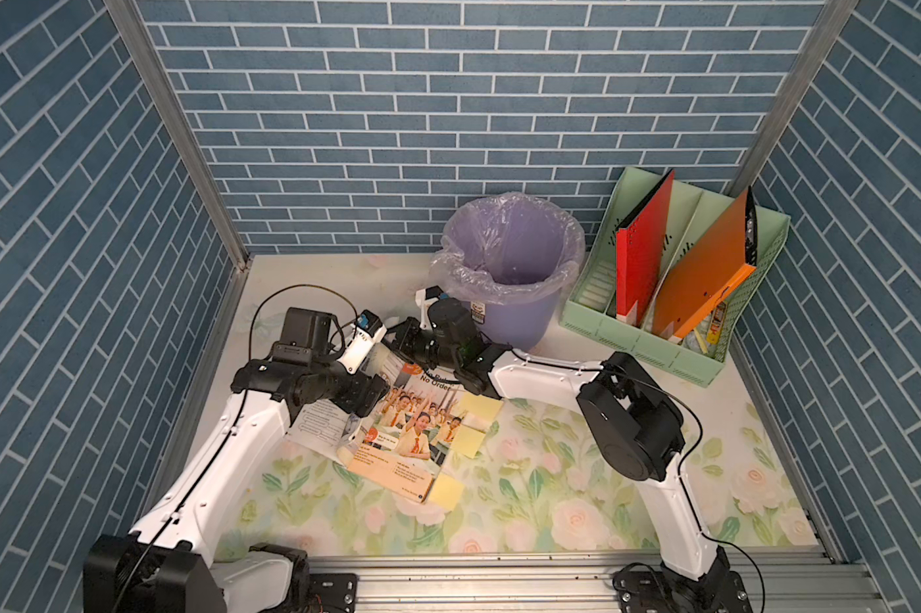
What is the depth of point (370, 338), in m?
0.737
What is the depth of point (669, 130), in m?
1.003
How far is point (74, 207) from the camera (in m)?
0.715
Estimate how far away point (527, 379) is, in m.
0.666
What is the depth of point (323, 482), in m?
0.870
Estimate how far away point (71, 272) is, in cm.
71.2
